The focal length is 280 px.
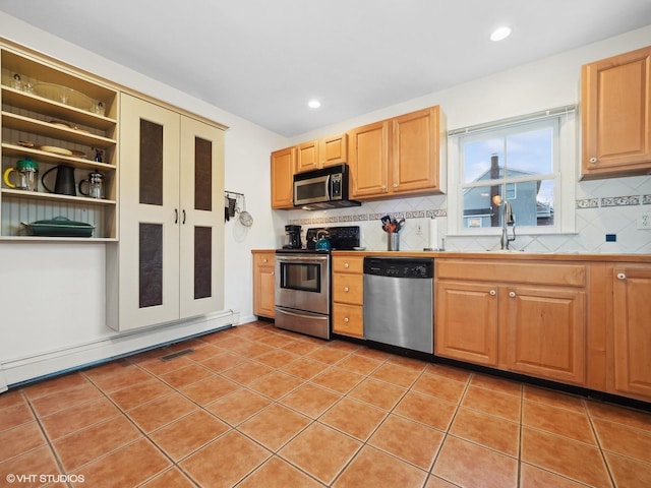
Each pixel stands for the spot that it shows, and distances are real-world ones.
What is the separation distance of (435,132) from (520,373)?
6.69 feet

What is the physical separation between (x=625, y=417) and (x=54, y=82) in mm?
4240

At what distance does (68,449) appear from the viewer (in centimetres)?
130

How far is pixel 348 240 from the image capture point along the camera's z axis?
10.9ft

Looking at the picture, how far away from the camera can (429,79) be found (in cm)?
264

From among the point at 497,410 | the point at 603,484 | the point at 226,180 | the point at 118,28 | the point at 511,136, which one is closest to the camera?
the point at 603,484

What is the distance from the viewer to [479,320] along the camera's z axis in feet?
6.69

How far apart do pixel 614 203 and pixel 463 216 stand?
1.03 m

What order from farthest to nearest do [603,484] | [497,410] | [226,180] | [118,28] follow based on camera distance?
1. [226,180]
2. [118,28]
3. [497,410]
4. [603,484]

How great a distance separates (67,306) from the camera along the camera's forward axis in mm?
2146

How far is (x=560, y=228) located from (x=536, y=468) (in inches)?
71.7

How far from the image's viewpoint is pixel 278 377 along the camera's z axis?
2029mm

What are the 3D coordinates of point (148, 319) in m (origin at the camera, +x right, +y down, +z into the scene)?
(-1.47, 0.63, 2.32)

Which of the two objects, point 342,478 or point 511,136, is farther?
point 511,136

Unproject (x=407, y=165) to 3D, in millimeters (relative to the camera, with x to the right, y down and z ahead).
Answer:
(795, -765, 2721)

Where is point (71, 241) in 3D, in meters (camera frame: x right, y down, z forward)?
(-1.92, -0.02, 2.12)

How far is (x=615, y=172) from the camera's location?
1.92 metres

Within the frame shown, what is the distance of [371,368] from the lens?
2.19 meters

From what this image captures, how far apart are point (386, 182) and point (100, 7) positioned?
2.49 m

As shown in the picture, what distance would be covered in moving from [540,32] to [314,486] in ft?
10.1

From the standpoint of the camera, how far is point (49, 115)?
81.7 inches

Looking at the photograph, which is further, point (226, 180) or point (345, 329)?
point (226, 180)

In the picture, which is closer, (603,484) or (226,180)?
(603,484)
